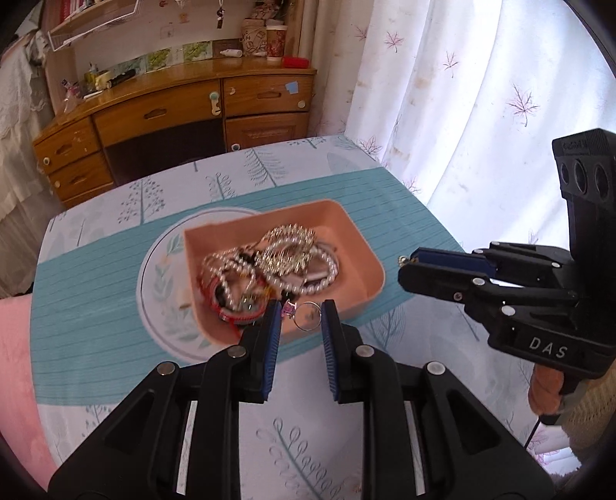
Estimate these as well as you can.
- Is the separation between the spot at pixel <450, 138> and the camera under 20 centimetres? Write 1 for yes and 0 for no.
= 0
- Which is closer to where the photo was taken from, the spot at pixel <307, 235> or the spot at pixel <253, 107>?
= spot at pixel <307, 235>
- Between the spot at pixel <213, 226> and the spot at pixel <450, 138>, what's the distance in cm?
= 50
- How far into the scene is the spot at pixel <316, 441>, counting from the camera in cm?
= 15
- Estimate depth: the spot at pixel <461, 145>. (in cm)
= 34
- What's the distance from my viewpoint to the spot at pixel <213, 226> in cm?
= 23
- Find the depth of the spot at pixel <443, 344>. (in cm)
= 22
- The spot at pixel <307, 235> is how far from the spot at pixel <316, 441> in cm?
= 21
